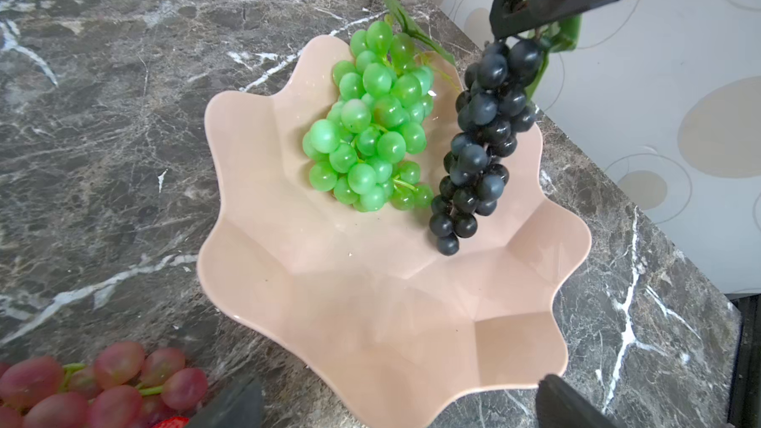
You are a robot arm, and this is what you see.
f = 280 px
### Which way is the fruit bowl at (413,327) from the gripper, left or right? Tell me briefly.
With the gripper as reference, the fruit bowl at (413,327) sits to the right.

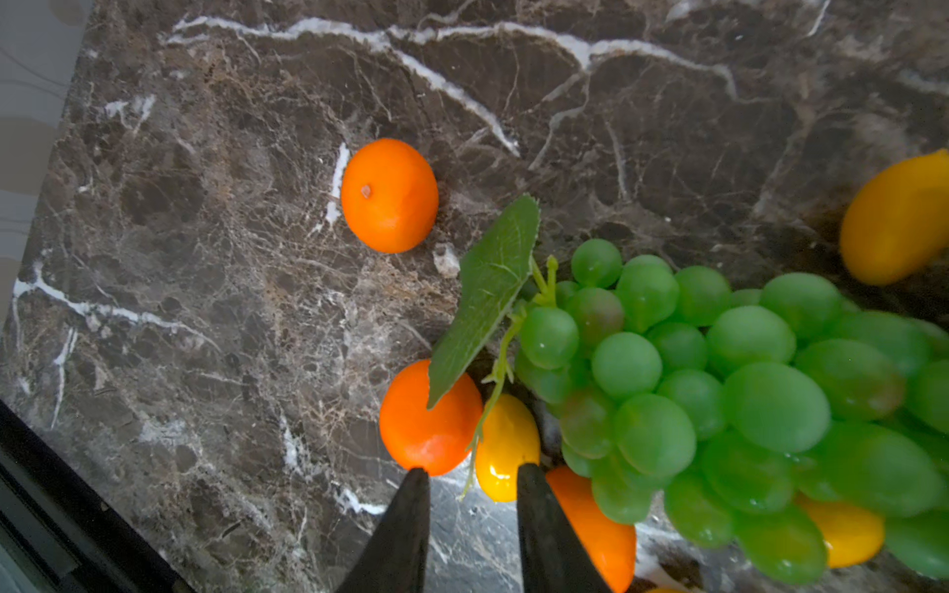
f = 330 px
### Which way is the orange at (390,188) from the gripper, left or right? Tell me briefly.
With the gripper as reference, the orange at (390,188) sits to the left.

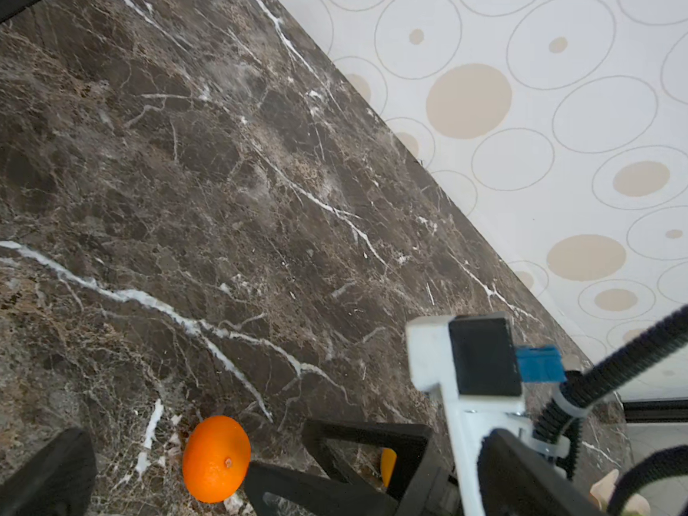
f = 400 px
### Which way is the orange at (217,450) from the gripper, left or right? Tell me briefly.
With the gripper as reference, the orange at (217,450) sits to the left.

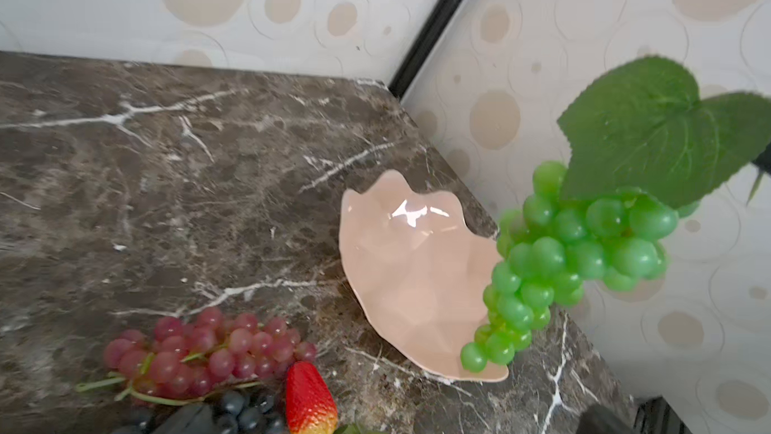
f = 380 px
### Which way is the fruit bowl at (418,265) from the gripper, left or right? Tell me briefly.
With the gripper as reference, the fruit bowl at (418,265) sits to the right.

